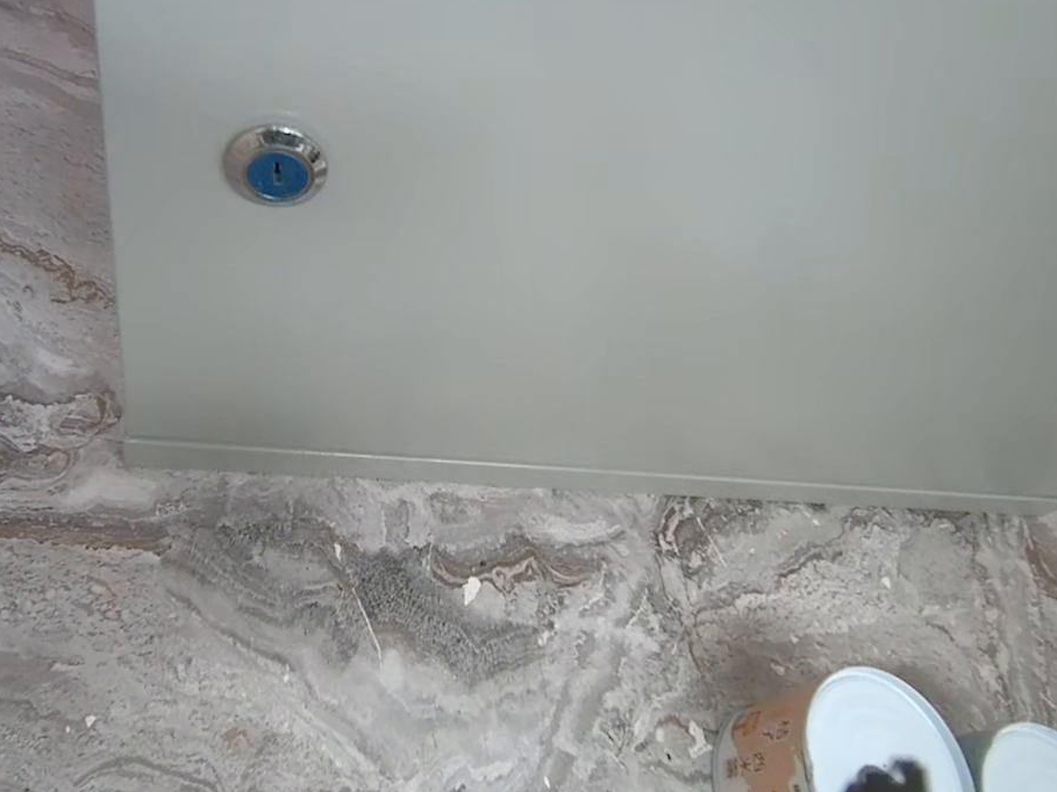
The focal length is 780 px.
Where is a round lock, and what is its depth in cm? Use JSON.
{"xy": [277, 165], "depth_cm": 20.3}
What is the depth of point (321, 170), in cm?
20.8
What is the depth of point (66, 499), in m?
0.320
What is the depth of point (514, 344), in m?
0.285
